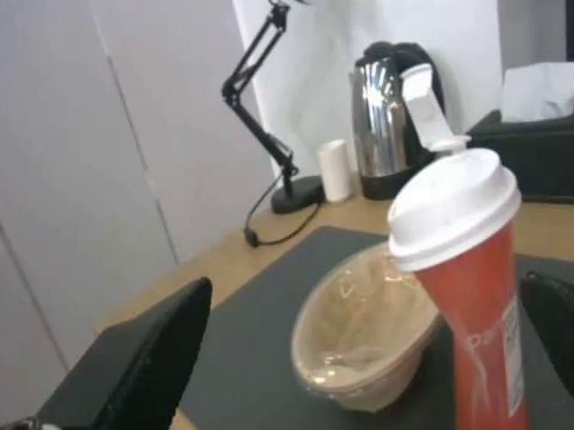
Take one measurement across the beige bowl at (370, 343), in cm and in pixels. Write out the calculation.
Real size ≈ 14.1 cm
Edge pixels: (318, 283), (407, 385)
Size in pixels = √((407 − 318)² + (385 − 283)²) = 135 px
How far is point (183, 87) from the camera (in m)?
1.269
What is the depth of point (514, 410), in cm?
25.1
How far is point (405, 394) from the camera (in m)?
0.397
